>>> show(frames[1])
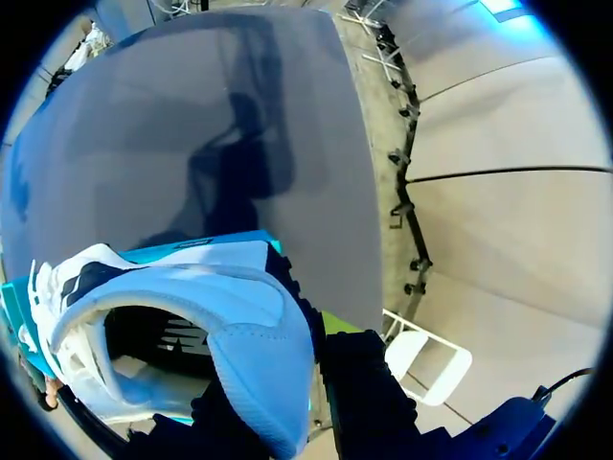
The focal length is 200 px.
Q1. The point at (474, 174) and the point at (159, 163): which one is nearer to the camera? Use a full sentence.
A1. Of the point at (474, 174) and the point at (159, 163), nearest the camera position is the point at (159, 163).

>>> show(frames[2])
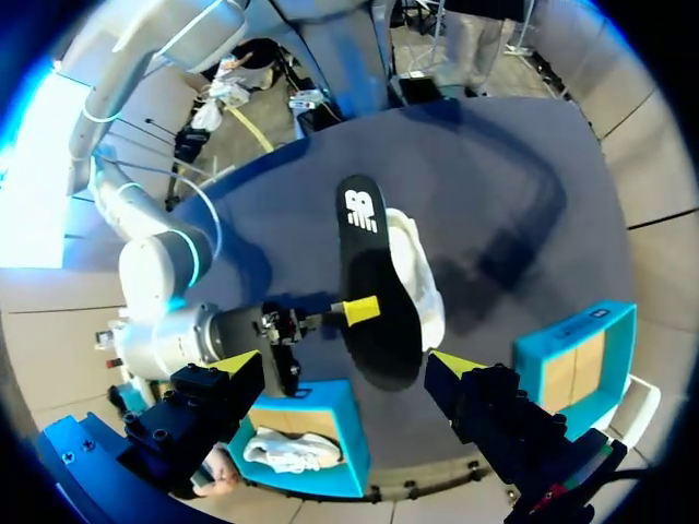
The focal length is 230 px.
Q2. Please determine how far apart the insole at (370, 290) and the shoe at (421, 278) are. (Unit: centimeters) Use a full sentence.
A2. Measured point to point, the insole at (370, 290) and the shoe at (421, 278) are 18.1 cm apart.

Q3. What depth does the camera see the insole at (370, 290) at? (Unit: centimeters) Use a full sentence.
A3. The camera sees the insole at (370, 290) at a depth of 25.0 cm.

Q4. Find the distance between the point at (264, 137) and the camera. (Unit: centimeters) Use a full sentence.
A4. The camera depth at the point at (264, 137) is 152.6 cm.

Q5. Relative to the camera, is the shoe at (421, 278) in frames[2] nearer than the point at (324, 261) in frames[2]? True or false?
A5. true

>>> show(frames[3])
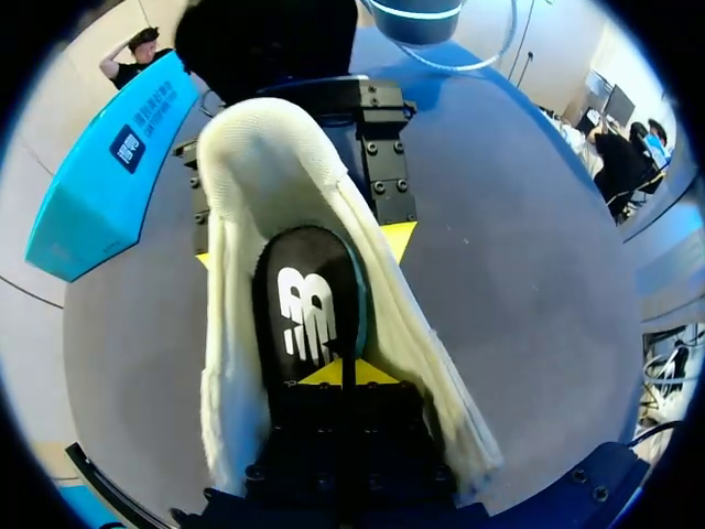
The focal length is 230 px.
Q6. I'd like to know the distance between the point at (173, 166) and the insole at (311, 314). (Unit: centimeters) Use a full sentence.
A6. Between the point at (173, 166) and the insole at (311, 314), the distance is 30.2 cm.

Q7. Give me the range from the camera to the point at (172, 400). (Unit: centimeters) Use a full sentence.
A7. Judging by eye, the point at (172, 400) is 13.6 cm from the camera.

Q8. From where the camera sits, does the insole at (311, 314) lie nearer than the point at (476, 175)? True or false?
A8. true

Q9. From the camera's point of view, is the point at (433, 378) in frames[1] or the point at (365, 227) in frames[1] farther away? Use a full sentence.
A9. Of the point at (365, 227) in frames[1] and the point at (433, 378) in frames[1], the camera is farther from the point at (433, 378) in frames[1].

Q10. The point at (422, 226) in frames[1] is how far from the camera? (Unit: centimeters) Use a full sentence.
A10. In camera coordinates, the point at (422, 226) in frames[1] has a depth of 125.7 cm.

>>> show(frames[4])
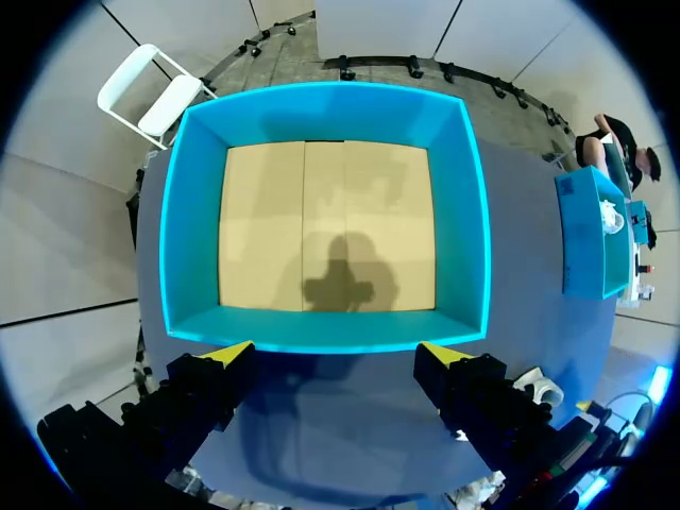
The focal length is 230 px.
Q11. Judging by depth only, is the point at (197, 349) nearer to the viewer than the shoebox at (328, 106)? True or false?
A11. false

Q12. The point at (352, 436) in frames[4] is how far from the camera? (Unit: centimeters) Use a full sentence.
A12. The distance from the camera to the point at (352, 436) in frames[4] is 34.4 cm.

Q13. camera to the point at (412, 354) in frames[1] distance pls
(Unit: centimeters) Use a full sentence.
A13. The point at (412, 354) in frames[1] is at a depth of 103.1 cm.

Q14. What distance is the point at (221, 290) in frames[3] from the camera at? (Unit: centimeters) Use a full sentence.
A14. The photo places the point at (221, 290) in frames[3] at a depth of 7.7 cm.

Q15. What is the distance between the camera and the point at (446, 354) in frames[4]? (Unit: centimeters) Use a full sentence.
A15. The z-distance from the camera to the point at (446, 354) in frames[4] is 8.4 cm.

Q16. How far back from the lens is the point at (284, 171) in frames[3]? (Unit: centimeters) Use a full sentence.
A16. The camera is separated from the point at (284, 171) in frames[3] by 7.6 cm.

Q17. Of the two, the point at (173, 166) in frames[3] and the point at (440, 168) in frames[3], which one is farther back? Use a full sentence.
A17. As for the point at (173, 166) in frames[3] and the point at (440, 168) in frames[3], the farther away is the point at (173, 166) in frames[3].

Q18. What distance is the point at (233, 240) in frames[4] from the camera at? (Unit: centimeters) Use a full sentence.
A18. The photo places the point at (233, 240) in frames[4] at a depth of 33.7 cm.

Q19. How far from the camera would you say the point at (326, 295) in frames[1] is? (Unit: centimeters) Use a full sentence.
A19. The z-distance from the camera to the point at (326, 295) in frames[1] is 39.1 cm.

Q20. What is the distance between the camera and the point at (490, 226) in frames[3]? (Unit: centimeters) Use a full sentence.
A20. In camera coordinates, the point at (490, 226) in frames[3] has a depth of 17.0 cm.

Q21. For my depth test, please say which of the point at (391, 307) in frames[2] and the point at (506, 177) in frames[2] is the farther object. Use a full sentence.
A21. Between the point at (391, 307) in frames[2] and the point at (506, 177) in frames[2], the object deeper in the scene is the point at (506, 177) in frames[2].

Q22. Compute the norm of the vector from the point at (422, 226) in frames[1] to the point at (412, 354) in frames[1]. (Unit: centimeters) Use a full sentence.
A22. In the real scene, the point at (422, 226) in frames[1] and the point at (412, 354) in frames[1] are separated by 88.3 cm, point to point.

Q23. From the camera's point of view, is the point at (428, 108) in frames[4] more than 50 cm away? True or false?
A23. false

